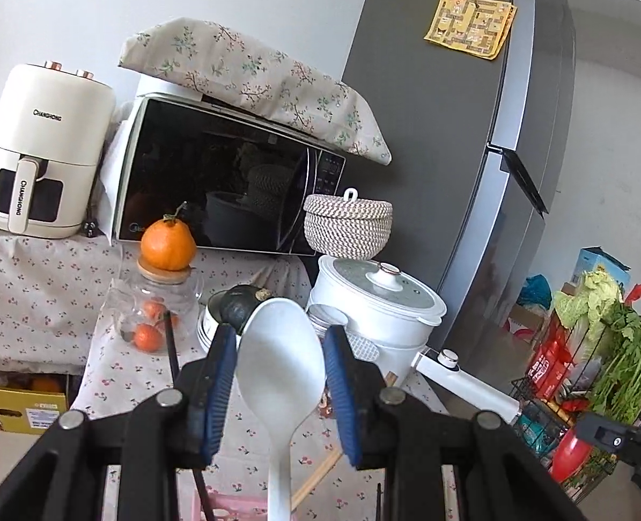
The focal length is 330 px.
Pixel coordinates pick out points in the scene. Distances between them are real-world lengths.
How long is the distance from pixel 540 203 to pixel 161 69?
3.985 feet

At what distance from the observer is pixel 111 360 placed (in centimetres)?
37.2

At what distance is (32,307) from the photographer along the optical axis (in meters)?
0.41

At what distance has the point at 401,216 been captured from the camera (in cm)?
81.8

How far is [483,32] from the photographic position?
2.009ft

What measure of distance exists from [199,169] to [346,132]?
31.5 centimetres

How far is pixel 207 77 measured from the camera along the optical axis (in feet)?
1.39

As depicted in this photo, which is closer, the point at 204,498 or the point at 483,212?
the point at 204,498

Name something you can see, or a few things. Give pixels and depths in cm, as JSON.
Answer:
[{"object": "white plastic spoon", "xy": [280, 430], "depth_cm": 12.0}, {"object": "black chopstick", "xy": [205, 500], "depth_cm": 17.4}]

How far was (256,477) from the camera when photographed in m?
0.31

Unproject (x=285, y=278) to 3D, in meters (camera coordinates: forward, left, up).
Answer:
(0.796, 0.085, -0.043)

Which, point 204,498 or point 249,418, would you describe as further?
point 249,418

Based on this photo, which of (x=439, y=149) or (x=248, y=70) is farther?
(x=439, y=149)

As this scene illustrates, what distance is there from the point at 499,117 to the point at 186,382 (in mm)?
790

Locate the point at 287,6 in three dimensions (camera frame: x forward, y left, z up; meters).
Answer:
(0.759, 0.071, 0.748)

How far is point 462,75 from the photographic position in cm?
67.9

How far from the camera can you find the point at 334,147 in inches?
27.01
